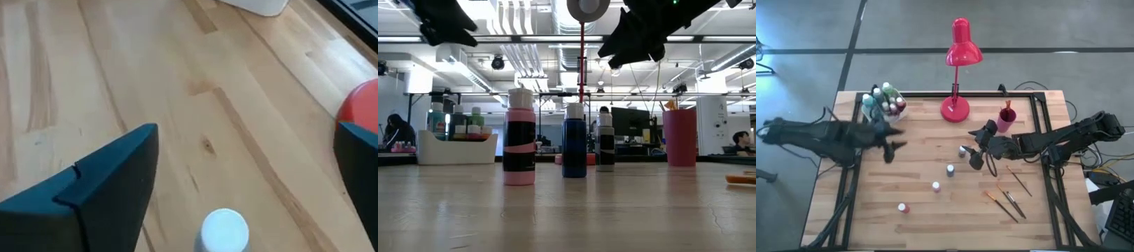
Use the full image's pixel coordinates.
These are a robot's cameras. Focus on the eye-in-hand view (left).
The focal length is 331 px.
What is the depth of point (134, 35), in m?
0.442
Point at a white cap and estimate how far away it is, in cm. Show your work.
Location: (225, 235)
Edge pixels: (201, 237), (248, 237)
Size in the image = 248 − 201 = 47 px
Actual size ≈ 2.6 cm
Distance = focal length × actual size ÷ size in the image = 331 × 2.6 ÷ 47 = 18.3 cm
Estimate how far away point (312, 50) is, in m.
0.449
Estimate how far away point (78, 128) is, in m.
0.336
